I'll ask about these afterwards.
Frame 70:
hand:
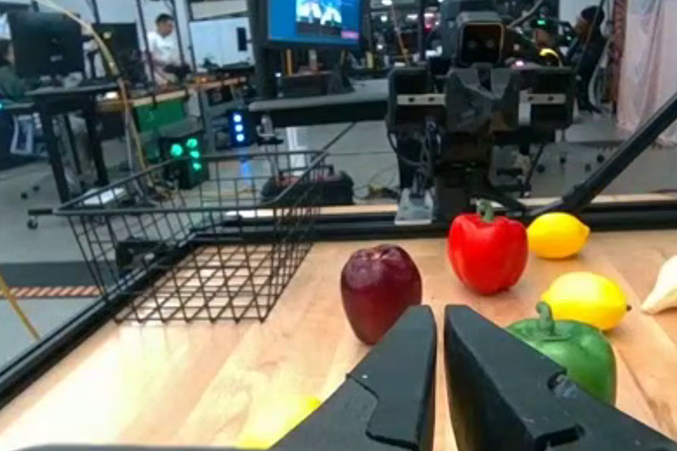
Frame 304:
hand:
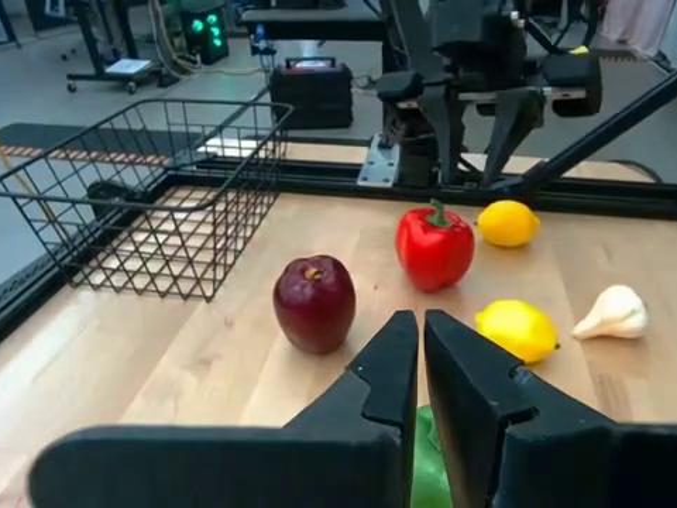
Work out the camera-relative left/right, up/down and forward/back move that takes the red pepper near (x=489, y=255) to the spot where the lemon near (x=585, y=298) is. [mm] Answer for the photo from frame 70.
Right: 67 mm; down: 35 mm; back: 75 mm.
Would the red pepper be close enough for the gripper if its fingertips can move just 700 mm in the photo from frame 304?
Yes.
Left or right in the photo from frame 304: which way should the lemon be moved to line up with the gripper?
Left.
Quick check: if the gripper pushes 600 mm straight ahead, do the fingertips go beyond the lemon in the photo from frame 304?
Yes.
